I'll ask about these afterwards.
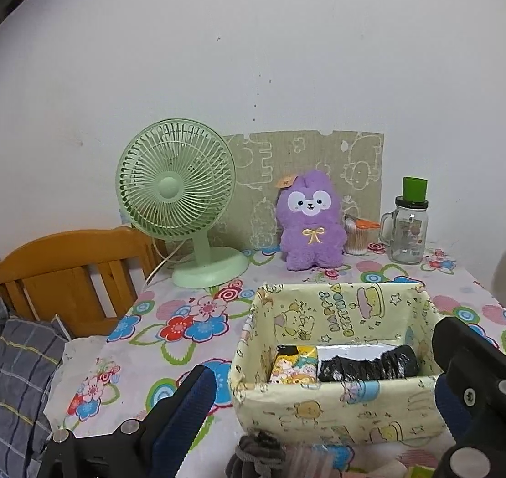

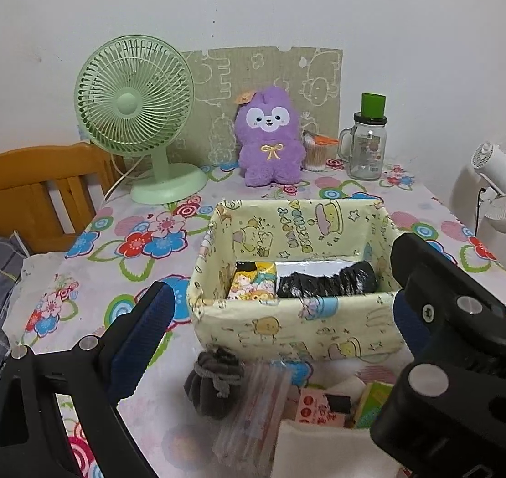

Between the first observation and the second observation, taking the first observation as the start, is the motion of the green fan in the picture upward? yes
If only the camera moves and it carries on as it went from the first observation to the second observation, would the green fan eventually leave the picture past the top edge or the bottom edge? the top edge
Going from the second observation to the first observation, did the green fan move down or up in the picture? down
